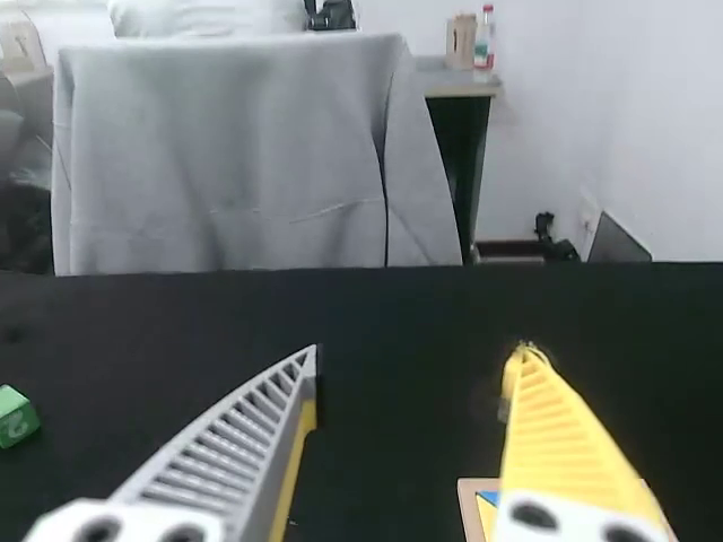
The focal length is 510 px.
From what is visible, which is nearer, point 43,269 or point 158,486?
point 158,486

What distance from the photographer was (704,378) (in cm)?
42.4

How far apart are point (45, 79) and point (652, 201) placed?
65.04 inches

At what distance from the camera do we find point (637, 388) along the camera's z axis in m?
0.418

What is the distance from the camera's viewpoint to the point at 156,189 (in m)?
0.717

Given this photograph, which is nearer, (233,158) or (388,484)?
(388,484)

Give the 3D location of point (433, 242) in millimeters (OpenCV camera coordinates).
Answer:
(138, -37, 845)

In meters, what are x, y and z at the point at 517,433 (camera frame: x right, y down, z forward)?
(0.031, 0.031, 0.093)

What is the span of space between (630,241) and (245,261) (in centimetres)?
120.8

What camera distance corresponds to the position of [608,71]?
1.521 m

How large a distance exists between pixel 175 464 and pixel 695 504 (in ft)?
1.217

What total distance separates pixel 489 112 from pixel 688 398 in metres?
1.679

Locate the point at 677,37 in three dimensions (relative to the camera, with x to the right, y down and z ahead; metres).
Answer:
(0.779, -0.538, 1.217)

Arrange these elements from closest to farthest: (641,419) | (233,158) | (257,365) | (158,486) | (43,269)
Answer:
(158,486)
(641,419)
(257,365)
(233,158)
(43,269)

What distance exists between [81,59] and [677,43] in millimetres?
1282

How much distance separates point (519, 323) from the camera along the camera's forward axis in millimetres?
498

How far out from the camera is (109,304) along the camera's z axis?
563mm

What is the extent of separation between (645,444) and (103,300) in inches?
20.88

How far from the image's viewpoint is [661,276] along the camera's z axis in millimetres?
557

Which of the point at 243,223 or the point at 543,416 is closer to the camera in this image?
the point at 543,416

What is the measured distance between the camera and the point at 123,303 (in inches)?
22.21

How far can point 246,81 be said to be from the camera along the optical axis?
0.691 metres

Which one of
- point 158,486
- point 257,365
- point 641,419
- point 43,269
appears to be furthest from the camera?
point 43,269
